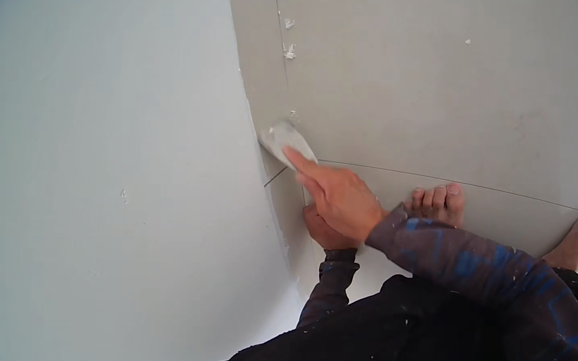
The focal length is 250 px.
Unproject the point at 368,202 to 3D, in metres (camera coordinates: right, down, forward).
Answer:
(0.102, 0.028, 0.309)

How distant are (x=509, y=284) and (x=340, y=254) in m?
0.322

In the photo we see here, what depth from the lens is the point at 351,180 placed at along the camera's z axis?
32.0cm

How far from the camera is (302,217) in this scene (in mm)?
483

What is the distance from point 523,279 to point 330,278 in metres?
0.331

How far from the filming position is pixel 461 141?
0.270m

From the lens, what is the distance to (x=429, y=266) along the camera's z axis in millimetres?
256

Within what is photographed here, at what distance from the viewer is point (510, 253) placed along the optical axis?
200 mm

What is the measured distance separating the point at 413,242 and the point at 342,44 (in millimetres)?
278

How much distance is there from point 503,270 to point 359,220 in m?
0.197

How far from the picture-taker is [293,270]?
496 mm

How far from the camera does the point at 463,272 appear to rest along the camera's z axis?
0.224 metres

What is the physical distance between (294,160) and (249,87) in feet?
0.558

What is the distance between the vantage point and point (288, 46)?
343 millimetres

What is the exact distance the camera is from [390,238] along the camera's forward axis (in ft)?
0.904

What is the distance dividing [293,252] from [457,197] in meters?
0.322

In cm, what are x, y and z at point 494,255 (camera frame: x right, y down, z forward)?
(23.9, 8.5, 20.8)

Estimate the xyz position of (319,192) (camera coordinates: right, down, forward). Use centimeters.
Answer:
(4.1, 1.5, 33.1)
